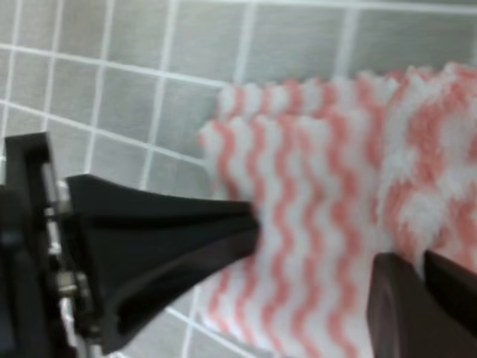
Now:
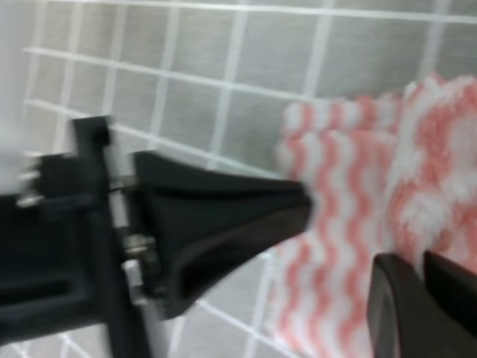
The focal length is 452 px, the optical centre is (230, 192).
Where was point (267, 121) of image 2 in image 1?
[200, 109]
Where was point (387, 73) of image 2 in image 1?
[309, 59]
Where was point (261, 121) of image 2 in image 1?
[195, 110]
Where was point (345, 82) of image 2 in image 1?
[271, 69]
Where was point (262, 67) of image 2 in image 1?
[195, 55]
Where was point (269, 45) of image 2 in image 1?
[201, 34]
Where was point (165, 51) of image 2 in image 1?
[103, 41]
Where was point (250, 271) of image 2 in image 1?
hidden
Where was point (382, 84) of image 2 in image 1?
[305, 71]
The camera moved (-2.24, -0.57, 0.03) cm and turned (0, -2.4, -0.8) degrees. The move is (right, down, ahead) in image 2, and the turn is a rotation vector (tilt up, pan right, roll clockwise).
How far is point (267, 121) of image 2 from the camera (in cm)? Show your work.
Same point in image 1: (200, 109)
Lens distortion: small
Corrected for the turn = (200, 109) rotated by (0, 2.4, 0.8) degrees = (220, 109)
Shift in x = 220 - 267 = -47 px
Pixels from centre = 220 - 230 = -10 px
Depth = (focal length × move right - pixels from centre × move ahead) / shift = (452 × (-2.24) - (-10) × 0.03) / (-47) = (-1012.48 - (-0.3)) / (-47) = -1012.18 / (-47) = 21.5 cm
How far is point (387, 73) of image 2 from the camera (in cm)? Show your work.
Same point in image 1: (309, 59)
Lens distortion: small
Corrected for the turn = (309, 59) rotated by (0, 2.4, 0.8) degrees = (331, 59)
Shift in x = 331 - 387 = -56 px
Pixels from centre = 331 - 230 = 101 px
Depth = (focal length × move right - pixels from centre × move ahead) / shift = (452 × (-2.24) - 101 × 0.03) / (-56) = (-1012.48 - 3.03) / (-56) = -1015.51 / (-56) = 18.1 cm
